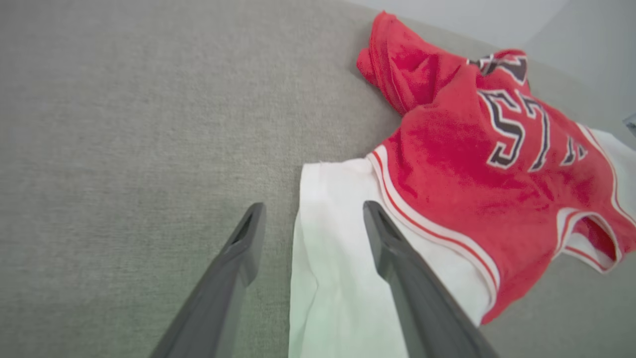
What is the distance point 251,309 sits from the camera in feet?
0.441

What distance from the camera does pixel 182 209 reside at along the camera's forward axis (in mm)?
144

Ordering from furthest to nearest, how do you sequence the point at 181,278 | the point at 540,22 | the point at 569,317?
the point at 540,22, the point at 569,317, the point at 181,278

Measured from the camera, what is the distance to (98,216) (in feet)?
0.441

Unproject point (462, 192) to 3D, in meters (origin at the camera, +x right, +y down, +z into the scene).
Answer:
(0.102, 0.014, 0.169)

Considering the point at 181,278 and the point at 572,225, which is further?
the point at 572,225

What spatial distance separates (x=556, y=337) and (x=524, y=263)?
0.085 metres

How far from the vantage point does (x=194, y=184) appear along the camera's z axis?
0.497ft

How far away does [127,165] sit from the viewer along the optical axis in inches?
5.85

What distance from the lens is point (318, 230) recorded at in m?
0.147

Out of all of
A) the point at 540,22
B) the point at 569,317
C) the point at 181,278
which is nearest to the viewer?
the point at 181,278

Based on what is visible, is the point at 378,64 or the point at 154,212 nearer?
the point at 154,212

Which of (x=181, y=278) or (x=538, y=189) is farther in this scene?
(x=538, y=189)

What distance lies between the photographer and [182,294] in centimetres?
13.0

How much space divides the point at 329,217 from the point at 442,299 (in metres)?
0.092

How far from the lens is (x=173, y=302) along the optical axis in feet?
0.418

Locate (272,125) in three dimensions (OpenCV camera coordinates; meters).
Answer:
(-0.033, -0.035, 0.182)

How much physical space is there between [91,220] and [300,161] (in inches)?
5.04

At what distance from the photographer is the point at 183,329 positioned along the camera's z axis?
0.181 feet

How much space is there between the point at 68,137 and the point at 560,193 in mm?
362

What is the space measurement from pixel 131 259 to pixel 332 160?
5.33 inches

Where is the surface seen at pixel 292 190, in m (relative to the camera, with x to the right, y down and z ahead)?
(-0.016, 0.012, 0.164)

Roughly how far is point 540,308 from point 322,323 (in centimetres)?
17.4
